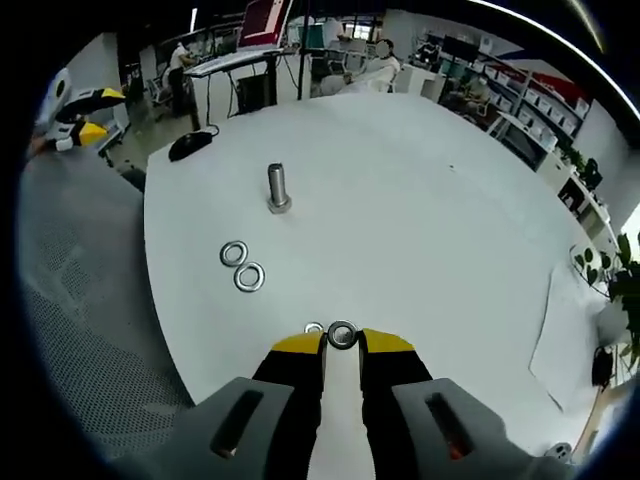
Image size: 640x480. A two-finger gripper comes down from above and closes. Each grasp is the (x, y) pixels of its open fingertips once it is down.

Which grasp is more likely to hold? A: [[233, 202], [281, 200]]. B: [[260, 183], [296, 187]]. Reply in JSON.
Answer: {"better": "B", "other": "misses"}

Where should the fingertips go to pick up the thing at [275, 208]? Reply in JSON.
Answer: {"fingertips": [[254, 187], [301, 186]]}

